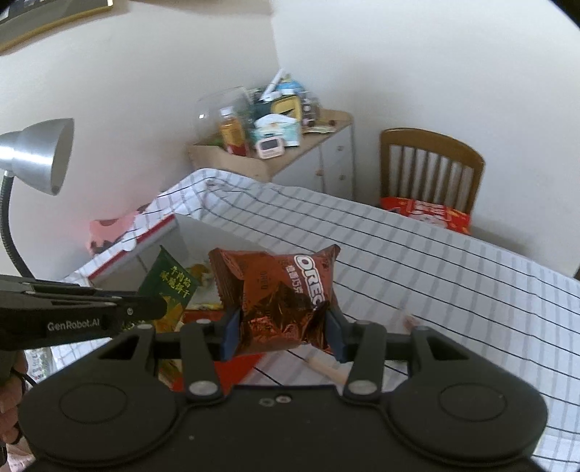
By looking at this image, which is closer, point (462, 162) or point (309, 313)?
point (309, 313)

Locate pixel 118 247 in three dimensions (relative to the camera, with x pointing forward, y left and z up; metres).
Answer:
(0.560, 0.398, 0.000)

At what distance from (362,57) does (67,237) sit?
1219 mm

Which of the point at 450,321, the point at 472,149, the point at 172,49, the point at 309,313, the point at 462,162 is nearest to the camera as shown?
the point at 309,313

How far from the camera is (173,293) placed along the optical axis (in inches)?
8.62

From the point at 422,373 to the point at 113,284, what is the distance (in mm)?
488

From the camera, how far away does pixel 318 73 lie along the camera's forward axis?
1.01 meters

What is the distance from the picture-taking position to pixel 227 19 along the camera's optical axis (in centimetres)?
75.5

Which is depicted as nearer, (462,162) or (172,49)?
(172,49)

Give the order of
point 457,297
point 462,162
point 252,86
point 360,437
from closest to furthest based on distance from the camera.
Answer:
point 360,437, point 457,297, point 462,162, point 252,86

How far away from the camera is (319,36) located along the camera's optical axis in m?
0.88

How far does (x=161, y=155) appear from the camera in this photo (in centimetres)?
78.0

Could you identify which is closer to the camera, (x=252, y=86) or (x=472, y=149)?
(x=472, y=149)

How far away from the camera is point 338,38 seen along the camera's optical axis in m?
0.85

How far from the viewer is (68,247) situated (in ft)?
1.97

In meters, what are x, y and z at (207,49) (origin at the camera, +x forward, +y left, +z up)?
(0.756, 0.277, 0.714)

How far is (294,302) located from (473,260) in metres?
0.45

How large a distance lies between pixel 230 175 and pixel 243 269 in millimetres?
653

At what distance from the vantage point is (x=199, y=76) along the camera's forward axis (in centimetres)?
78.0

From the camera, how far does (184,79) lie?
740 millimetres

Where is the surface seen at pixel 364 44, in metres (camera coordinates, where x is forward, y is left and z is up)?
(0.814, -0.315, 0.800)

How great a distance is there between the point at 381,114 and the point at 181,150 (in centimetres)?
80.0

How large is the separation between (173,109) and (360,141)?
79.2 centimetres
